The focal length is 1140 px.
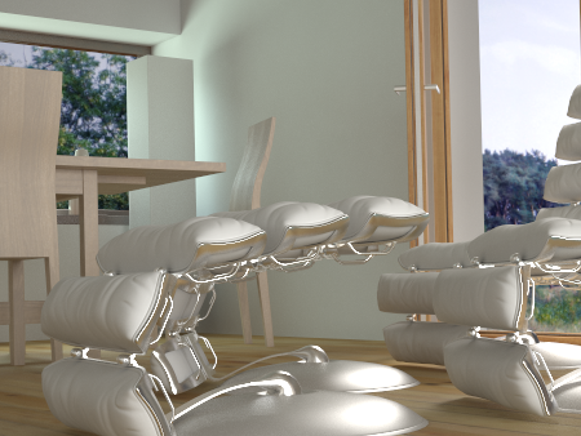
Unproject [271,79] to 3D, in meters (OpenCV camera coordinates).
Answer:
(-0.09, -0.73, 6.14)

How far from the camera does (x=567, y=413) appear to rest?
7.39 feet

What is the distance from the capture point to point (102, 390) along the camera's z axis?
1.92 metres

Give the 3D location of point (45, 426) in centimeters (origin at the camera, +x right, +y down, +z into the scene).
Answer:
(-49, 42, 238)

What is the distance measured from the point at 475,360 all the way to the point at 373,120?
10.2 ft

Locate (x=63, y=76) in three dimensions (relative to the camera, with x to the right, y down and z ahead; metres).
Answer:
(-1.34, -0.84, 7.08)

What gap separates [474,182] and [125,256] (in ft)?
11.0

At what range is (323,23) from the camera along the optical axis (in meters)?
5.74

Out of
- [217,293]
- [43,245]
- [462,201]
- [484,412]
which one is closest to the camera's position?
[484,412]

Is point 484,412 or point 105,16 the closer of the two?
point 484,412

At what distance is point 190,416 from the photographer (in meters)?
2.10

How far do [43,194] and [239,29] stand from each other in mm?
2646

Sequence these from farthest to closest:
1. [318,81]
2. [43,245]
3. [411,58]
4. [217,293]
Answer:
[217,293] > [318,81] > [411,58] > [43,245]

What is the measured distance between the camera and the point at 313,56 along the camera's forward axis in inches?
229

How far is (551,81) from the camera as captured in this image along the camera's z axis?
19.8 meters

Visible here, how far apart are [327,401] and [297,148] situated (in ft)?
12.7

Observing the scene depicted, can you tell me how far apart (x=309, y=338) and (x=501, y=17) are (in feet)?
48.7

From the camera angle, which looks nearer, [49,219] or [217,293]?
[49,219]

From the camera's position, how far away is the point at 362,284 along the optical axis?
5429 mm

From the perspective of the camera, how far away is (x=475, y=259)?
252 centimetres

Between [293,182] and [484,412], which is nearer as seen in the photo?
[484,412]

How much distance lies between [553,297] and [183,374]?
17374 millimetres

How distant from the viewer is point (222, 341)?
5708 mm
